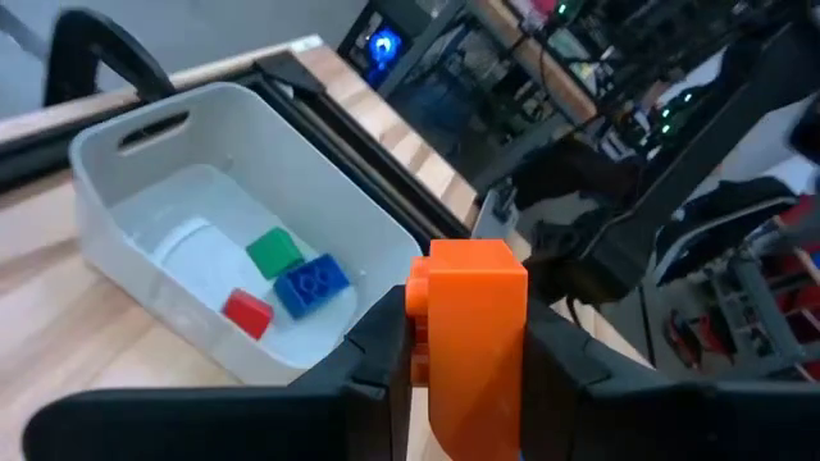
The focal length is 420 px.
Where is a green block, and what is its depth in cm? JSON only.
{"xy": [274, 254], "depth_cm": 31.3}
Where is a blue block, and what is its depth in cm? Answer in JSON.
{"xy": [311, 282], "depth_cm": 31.2}
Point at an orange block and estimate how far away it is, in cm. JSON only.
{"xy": [465, 288], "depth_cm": 7.8}
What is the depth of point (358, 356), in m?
0.068
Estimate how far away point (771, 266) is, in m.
2.860
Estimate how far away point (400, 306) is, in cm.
9.1
